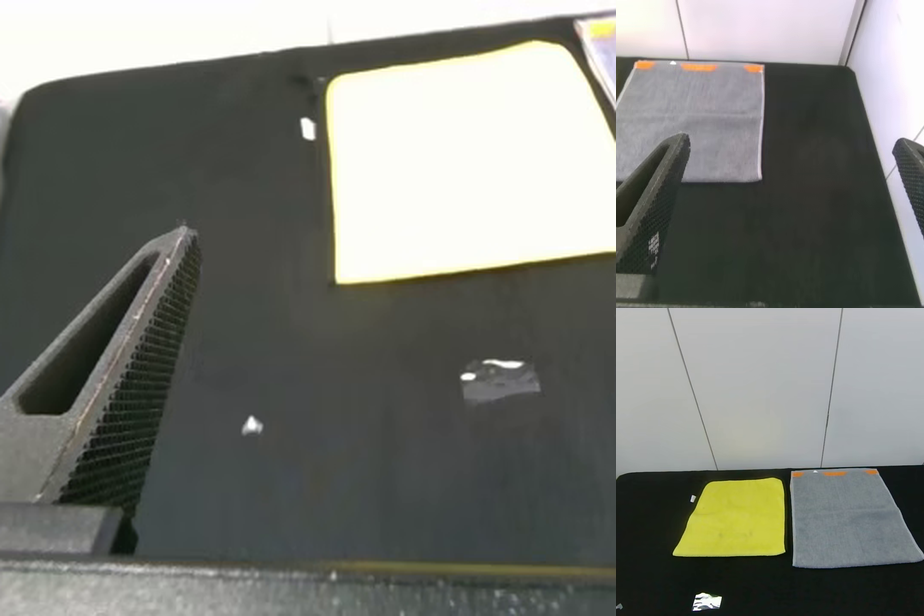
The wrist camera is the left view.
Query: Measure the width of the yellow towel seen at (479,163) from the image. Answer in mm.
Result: 288 millimeters
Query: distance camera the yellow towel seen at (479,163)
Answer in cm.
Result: 54.8 centimeters
